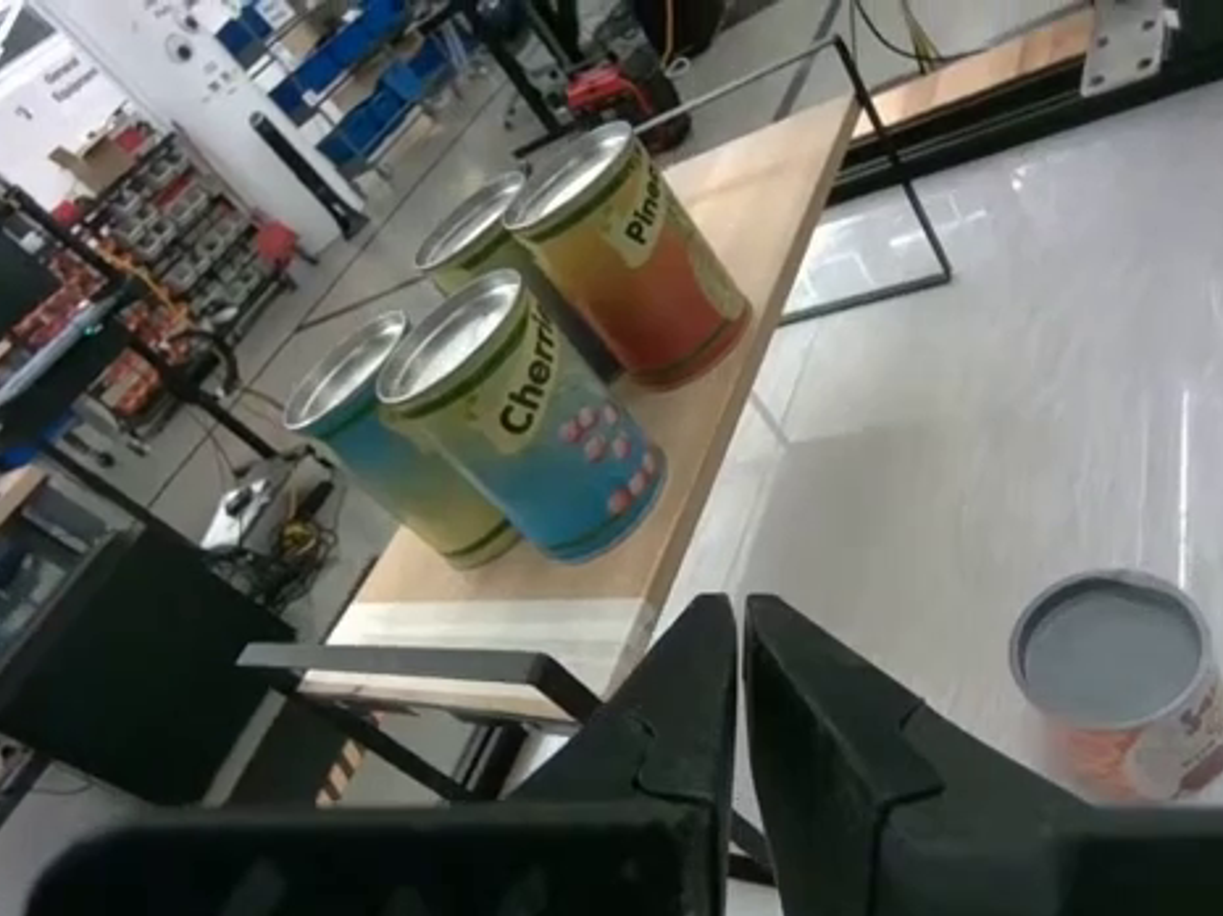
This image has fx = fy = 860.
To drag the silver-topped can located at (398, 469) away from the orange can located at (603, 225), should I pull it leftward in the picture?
Yes.
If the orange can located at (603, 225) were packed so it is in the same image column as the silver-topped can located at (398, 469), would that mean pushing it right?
No.
